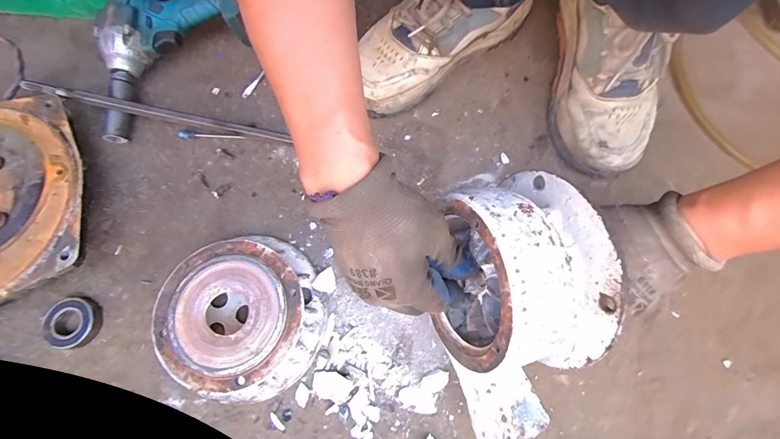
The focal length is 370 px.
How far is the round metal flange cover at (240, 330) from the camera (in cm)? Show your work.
Edges: (151, 316), (329, 316)
Physical span across the line of sight ≈ 17.8 cm
Span in pixels = 329 - 151 = 178 px
Depth = focal length * physical span / span in pixels = 370 * 17.8 / 178 = 37.0 cm
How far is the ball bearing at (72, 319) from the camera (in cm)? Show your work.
Edges: (42, 323), (102, 323)
Physical span across the line of sight ≈ 6.4 cm
Span in pixels = 102 - 42 = 60 px
Depth = focal length * physical span / span in pixels = 370 * 6.4 / 60 = 39.5 cm
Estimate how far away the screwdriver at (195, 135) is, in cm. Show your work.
Edges: (177, 136), (243, 136)
Physical span across the line of sight ≈ 8.1 cm
Span in pixels = 243 - 177 = 66 px
Depth = focal length * physical span / span in pixels = 370 * 8.1 / 66 = 45.4 cm
